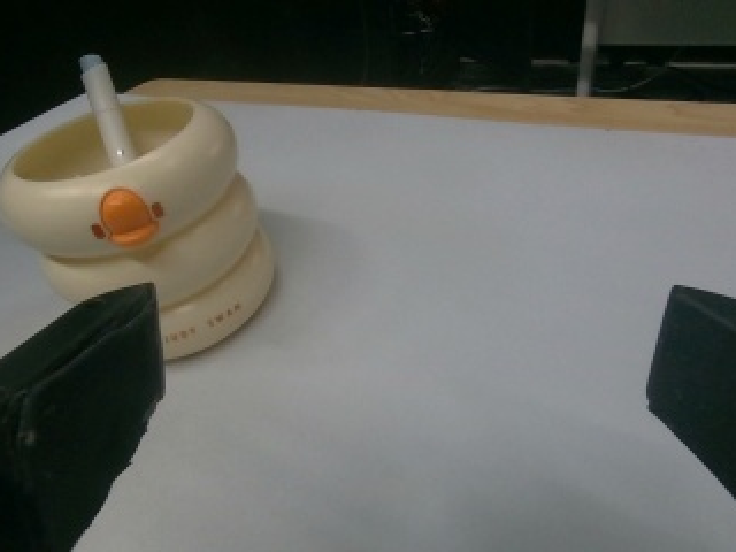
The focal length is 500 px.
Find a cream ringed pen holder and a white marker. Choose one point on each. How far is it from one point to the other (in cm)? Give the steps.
Cream ringed pen holder: pixel (141, 221), depth ≈ 18.7 cm
White marker: pixel (102, 95), depth ≈ 23.0 cm
Offset in the image plane ≈ 7.4 cm
Depth offset = 23.0 − 18.7 = 4.3 cm
Distance = √(offset in the image plane² + depth offset²) = √(7.4² + 4.3²) = 8.6 cm
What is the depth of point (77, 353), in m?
0.062
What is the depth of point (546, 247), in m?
0.262
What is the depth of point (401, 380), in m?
0.213
